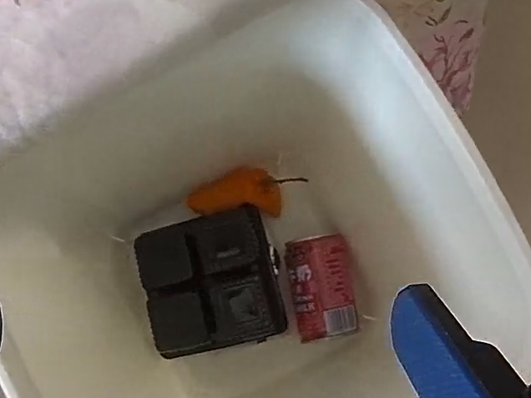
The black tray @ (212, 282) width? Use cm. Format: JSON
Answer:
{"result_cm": 11.0}
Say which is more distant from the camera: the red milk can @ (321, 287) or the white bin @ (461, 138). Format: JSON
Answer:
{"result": "red milk can"}
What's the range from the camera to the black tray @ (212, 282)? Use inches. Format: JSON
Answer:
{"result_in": 16.0}
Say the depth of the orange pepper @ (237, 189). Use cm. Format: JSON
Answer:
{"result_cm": 43.8}
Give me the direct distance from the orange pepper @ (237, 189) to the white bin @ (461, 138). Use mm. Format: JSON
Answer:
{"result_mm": 253}
